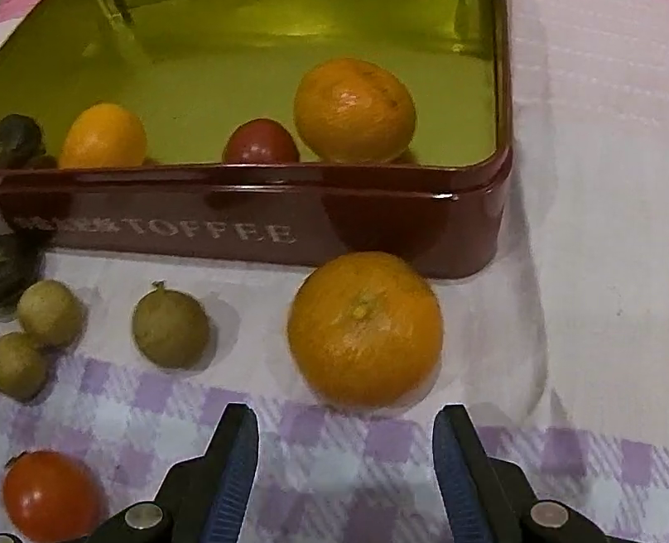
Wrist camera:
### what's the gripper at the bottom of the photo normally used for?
grabbing and picking things up

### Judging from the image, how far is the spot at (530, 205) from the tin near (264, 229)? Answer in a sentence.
The segment joining the spot at (530, 205) and the tin near (264, 229) has a length of 0.088 metres.

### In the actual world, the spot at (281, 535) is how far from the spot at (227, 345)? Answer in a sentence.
The distance separating the spot at (281, 535) and the spot at (227, 345) is roughly 0.062 metres.

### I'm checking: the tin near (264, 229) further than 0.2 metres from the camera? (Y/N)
N

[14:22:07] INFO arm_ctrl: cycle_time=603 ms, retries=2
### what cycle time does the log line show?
the log line shows a cycle time of 603 ms.

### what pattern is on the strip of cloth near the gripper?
it has a purple and white checked pattern.

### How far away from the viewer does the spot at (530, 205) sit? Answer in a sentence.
The spot at (530, 205) appears at a camera distance of 0.163 metres.

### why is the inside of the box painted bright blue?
it isn't blue, it's yellowish green

